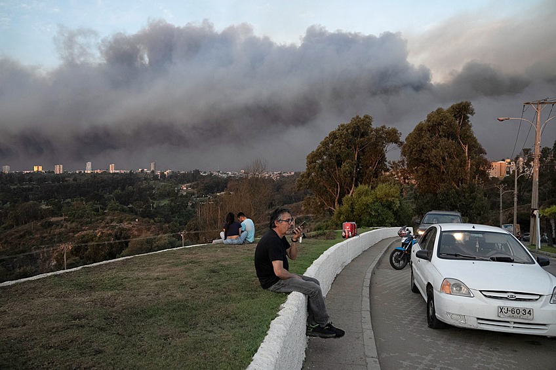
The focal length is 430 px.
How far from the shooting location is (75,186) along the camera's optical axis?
1499 inches

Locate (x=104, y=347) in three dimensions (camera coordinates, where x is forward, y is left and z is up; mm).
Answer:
(3949, 1605, -1505)

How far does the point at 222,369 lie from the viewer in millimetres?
3443

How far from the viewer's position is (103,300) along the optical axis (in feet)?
19.3

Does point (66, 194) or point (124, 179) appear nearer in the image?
point (66, 194)

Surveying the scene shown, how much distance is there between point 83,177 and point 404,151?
40.3 m

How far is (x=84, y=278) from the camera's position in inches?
305

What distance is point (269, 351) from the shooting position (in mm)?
3645

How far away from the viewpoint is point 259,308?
214 inches

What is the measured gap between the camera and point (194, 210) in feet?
131

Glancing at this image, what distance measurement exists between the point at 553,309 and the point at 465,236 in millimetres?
2145

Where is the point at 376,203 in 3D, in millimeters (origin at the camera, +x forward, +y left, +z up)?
(43656, -10098, -1879)

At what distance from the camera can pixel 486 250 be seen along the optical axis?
7375mm

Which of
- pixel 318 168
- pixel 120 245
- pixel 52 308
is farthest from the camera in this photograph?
pixel 318 168

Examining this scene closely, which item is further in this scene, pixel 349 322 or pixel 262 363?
pixel 349 322

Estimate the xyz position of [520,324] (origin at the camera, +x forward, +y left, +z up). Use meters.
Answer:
(5.76, -3.27, -1.89)

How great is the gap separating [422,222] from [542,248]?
40.5ft

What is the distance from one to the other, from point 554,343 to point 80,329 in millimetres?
6473

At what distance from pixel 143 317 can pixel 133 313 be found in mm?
267

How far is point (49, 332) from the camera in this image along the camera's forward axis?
4352 millimetres

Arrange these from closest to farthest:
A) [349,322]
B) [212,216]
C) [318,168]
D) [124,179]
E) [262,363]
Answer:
[262,363], [349,322], [212,216], [124,179], [318,168]

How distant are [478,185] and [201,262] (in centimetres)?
5426
